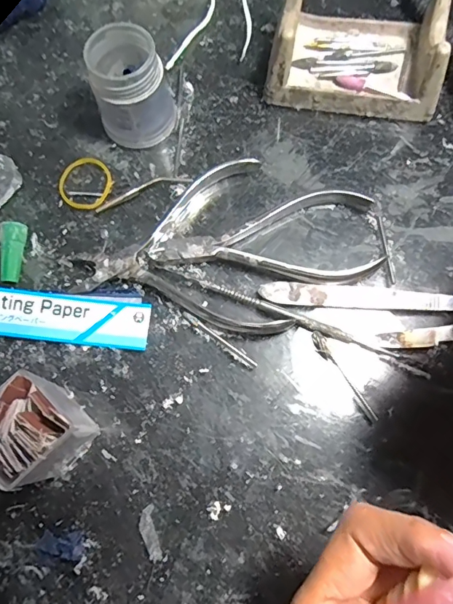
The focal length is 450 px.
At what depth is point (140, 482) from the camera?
219mm

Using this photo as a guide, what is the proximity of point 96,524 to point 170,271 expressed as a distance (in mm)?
130

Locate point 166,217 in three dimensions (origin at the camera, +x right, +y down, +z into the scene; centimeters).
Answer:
(-3.4, -4.8, 25.9)

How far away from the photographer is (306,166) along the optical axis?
268 millimetres

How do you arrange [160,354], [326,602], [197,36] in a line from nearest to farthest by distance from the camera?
[326,602], [160,354], [197,36]

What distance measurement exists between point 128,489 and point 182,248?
12.4cm

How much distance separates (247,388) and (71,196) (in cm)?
14.9

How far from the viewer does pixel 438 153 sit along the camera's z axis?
0.878ft

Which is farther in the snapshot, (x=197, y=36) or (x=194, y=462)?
(x=197, y=36)

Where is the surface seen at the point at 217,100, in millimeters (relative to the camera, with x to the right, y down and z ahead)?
(-6, -125, 282)

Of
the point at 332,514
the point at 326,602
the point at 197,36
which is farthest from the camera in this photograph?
the point at 197,36

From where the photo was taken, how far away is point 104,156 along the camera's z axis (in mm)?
274

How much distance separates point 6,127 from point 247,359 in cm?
20.5

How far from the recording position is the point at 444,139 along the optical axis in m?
0.269

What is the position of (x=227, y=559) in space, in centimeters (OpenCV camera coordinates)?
(0.1, 11.8, 20.9)

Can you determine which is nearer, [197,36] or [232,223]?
[232,223]

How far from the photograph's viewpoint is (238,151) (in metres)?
0.273

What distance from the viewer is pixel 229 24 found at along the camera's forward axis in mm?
300

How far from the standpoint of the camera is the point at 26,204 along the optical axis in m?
0.265

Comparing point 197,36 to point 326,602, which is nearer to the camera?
point 326,602

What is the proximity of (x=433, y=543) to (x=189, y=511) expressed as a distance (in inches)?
4.81

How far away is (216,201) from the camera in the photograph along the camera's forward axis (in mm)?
262

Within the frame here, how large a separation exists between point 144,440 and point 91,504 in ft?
0.124
